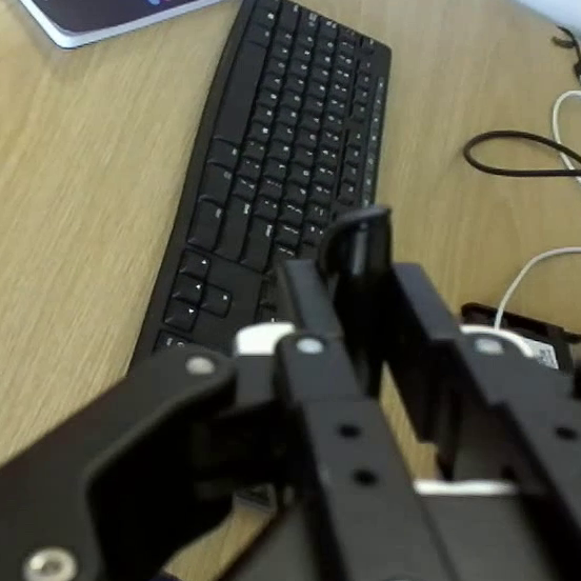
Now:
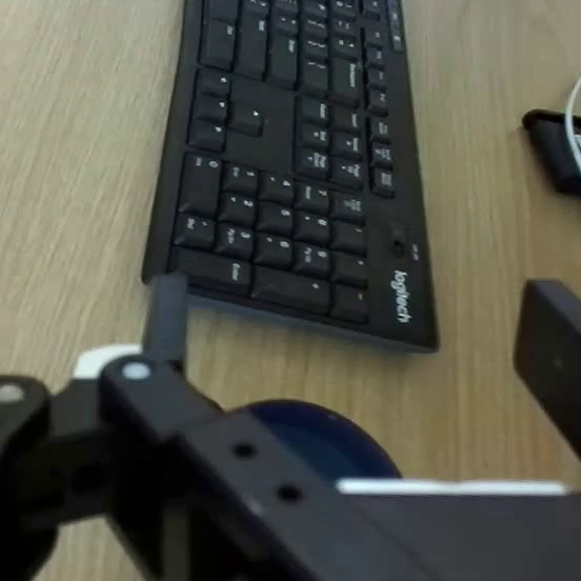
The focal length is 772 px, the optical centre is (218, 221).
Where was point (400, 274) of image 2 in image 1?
hidden
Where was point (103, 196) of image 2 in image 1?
[88, 358]
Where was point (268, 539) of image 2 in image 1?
on the gripper
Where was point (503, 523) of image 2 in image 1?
on the gripper
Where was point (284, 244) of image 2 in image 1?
hidden
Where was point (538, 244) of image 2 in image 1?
hidden
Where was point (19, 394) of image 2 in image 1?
on the gripper
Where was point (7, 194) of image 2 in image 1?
[11, 351]
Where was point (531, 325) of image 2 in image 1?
on the gripper
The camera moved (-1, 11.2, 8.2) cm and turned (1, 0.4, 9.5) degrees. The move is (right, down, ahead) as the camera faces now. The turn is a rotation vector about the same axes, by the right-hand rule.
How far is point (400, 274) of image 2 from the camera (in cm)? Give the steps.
Same point in image 1: hidden, so can't triangulate
Depth by eye ≈ 37.4 cm
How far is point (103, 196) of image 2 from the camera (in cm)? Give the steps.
Same point in image 1: (88, 358)
Lens distortion: small
Corrected for the turn = (88, 358) rotated by (-1, -0.4, -9.5) degrees = (108, 392)
Disparity in y = 392 - 196 = 196 px
Pixels from centre = 392 - 221 = 171 px
Depth = (focal length · move down - pixels from centre · move ahead) / disparity = (772 · 11.2 - 171 · 8.2) / 196 = (8646.4 - 1402.2) / 196 = 7244.2 / 196 = 37.0 cm
